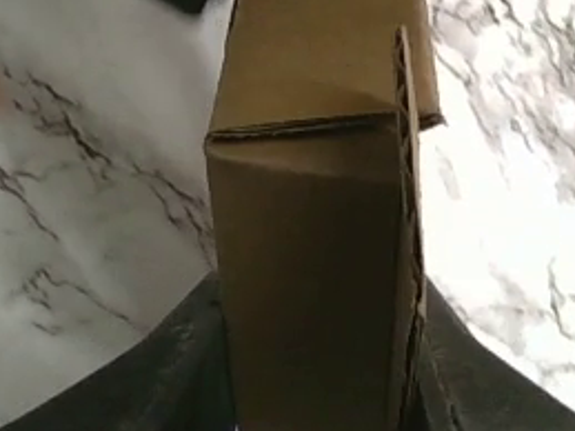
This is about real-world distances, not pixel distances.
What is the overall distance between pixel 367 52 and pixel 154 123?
0.427ft

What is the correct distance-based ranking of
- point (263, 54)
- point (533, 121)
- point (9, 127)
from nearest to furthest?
1. point (263, 54)
2. point (9, 127)
3. point (533, 121)

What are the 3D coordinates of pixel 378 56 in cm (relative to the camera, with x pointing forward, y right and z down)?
(10.7, 1.1, -2.0)

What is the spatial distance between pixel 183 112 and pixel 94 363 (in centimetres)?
6.9

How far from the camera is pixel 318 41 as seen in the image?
0.11 meters

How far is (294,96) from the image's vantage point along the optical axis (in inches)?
4.02

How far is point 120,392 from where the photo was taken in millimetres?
96

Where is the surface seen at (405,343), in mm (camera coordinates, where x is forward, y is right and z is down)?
(108, 15, 16)

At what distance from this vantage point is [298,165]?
0.10 metres

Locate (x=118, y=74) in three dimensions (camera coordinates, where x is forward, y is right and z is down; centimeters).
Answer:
(22.5, -4.3, -3.6)

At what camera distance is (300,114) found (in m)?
0.10

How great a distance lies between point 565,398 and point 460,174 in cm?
9.3

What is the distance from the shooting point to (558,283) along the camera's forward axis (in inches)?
11.71

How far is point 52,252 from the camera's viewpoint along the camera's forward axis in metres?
0.22

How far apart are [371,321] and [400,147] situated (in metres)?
0.02

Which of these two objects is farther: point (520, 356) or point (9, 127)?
point (520, 356)

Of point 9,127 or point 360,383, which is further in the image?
point 9,127

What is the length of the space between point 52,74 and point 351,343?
0.14 m

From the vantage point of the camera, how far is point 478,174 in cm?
27.8

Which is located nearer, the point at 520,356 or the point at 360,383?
the point at 360,383

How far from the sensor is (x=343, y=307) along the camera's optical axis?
10.8 centimetres

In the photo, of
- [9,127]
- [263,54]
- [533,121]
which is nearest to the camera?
[263,54]
